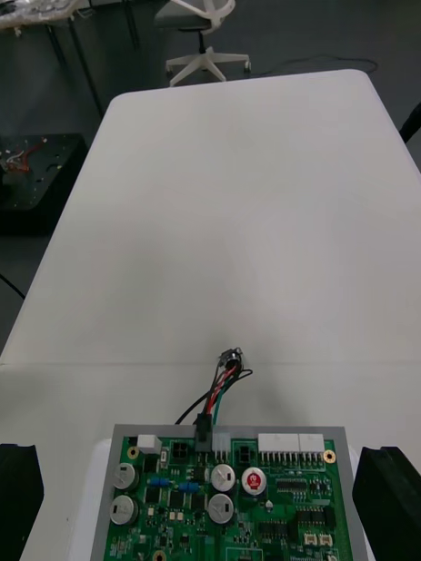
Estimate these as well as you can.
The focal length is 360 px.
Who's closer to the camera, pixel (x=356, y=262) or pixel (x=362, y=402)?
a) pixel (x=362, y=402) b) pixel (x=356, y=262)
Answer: a
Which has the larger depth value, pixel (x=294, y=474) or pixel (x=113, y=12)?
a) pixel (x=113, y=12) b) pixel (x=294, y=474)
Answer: a
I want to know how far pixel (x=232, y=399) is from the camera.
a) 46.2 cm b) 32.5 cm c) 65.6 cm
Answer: a
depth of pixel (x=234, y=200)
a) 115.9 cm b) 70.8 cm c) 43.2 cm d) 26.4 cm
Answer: b
